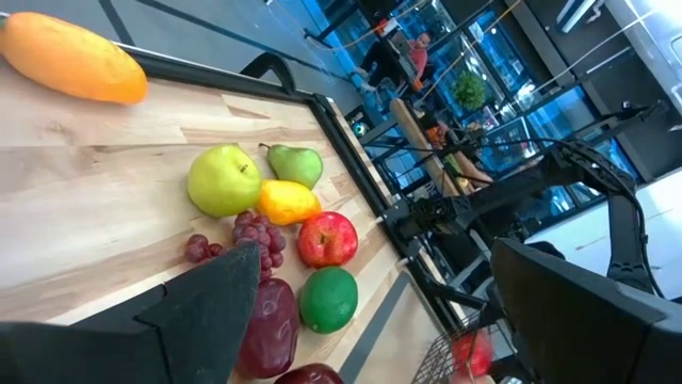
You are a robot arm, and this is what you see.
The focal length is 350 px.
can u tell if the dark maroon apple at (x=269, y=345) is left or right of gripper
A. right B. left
B. left
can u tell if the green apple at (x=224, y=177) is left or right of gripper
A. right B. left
B. left
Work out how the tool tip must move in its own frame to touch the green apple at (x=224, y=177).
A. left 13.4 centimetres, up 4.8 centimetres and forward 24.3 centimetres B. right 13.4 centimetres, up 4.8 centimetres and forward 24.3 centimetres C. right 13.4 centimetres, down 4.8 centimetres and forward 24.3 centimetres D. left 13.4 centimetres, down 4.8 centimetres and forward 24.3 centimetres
D. left 13.4 centimetres, down 4.8 centimetres and forward 24.3 centimetres
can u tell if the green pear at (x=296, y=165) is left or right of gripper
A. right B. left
B. left
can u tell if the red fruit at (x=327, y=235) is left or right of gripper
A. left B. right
A. left
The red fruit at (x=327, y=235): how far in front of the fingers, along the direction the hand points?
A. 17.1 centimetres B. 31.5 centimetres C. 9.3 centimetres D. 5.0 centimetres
B. 31.5 centimetres
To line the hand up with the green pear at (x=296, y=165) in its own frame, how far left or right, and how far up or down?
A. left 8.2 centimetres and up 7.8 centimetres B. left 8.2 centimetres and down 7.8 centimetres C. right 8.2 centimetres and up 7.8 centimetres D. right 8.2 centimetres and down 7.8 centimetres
B. left 8.2 centimetres and down 7.8 centimetres
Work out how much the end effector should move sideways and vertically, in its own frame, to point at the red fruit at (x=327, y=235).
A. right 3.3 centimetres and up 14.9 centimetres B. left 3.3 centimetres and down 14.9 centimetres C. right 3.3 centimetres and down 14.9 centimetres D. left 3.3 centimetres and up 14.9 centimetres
B. left 3.3 centimetres and down 14.9 centimetres
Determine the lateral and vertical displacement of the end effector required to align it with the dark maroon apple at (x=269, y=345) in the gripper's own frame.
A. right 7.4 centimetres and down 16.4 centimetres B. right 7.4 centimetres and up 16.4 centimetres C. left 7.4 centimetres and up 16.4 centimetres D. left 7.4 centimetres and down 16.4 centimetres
D. left 7.4 centimetres and down 16.4 centimetres
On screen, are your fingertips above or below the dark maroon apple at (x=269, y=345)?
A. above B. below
A. above
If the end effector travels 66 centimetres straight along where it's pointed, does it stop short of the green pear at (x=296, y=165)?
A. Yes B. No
B. No
